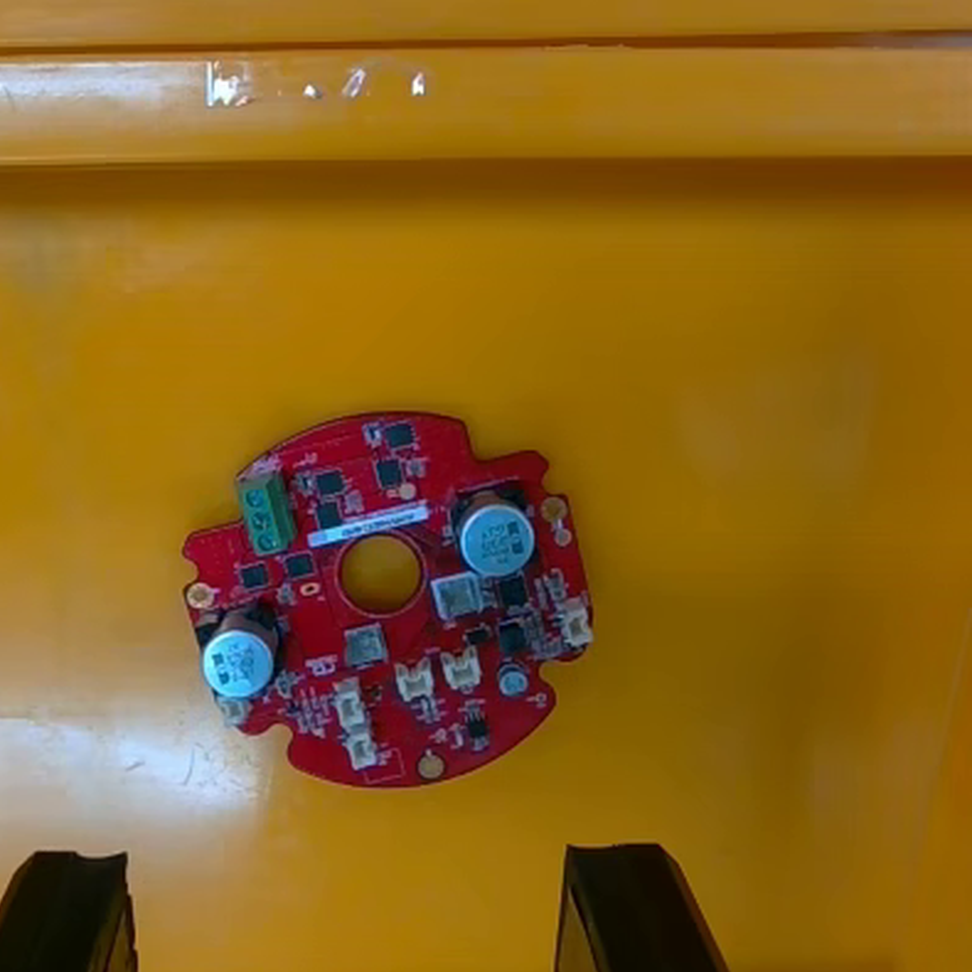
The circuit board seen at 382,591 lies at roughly 227 millimetres from the camera.
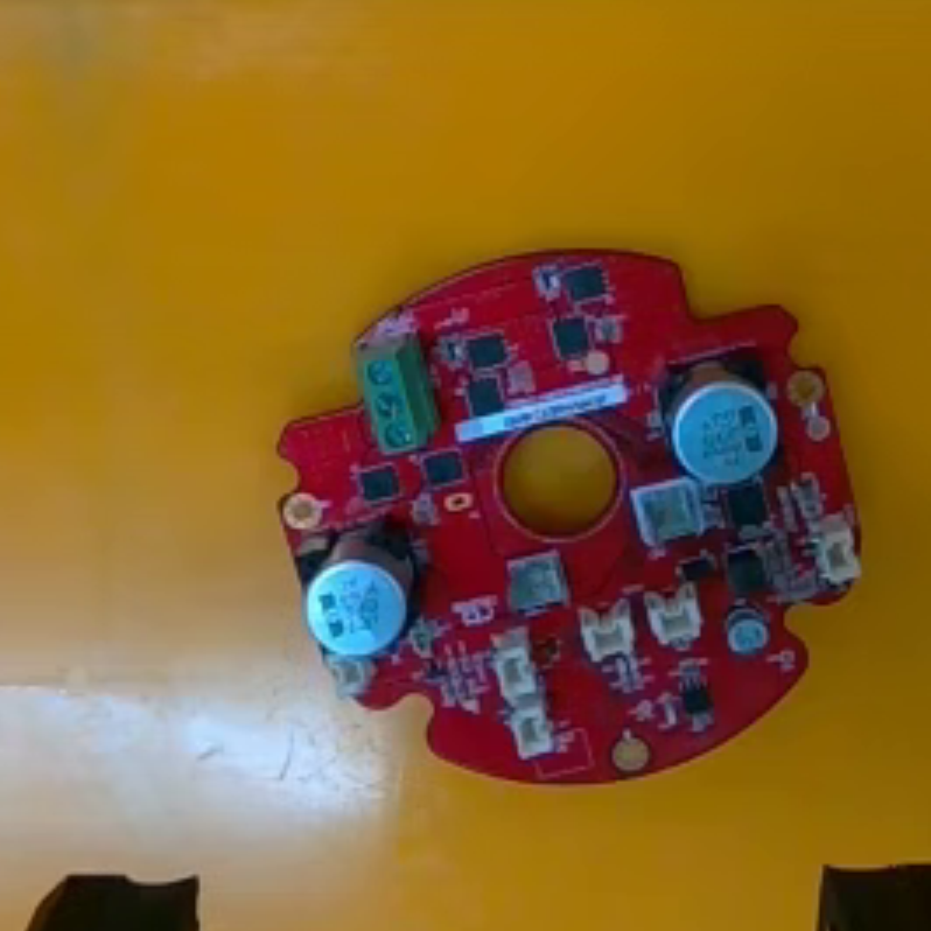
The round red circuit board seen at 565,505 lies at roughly 229 millimetres from the camera.
